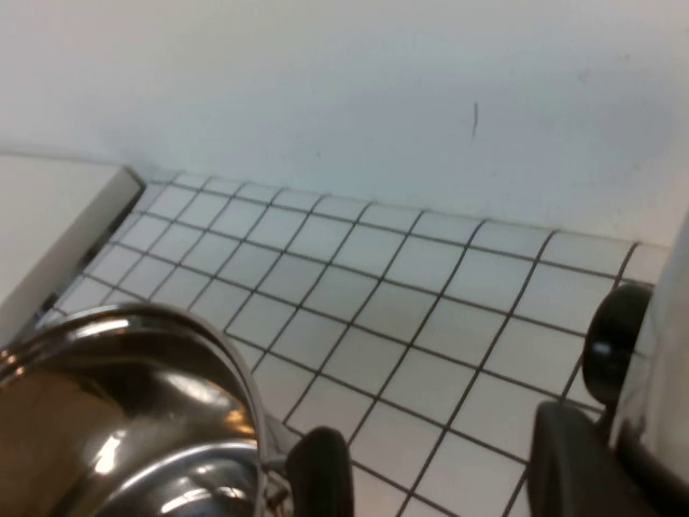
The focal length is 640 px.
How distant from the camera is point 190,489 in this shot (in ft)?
1.21

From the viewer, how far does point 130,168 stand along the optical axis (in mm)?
693

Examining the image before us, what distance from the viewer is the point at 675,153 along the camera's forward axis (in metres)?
0.32

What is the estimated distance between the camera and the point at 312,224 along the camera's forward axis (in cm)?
52.7

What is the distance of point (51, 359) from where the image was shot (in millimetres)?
343

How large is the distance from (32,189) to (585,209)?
0.66 meters

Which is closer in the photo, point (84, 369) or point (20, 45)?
point (84, 369)

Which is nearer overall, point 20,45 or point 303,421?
point 303,421

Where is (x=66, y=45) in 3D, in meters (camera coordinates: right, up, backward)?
(-0.229, 0.193, -0.548)

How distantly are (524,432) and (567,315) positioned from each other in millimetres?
78

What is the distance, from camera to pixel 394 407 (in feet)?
1.26

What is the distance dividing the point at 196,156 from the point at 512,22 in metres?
0.35

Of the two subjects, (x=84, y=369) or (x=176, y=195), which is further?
(x=176, y=195)

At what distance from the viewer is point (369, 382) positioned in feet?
1.32

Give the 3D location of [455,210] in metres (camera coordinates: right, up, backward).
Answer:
(0.083, 0.046, -0.460)

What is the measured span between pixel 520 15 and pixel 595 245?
157 mm

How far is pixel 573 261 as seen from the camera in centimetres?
40.0

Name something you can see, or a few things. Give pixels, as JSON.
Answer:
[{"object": "knob", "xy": [616, 346]}]
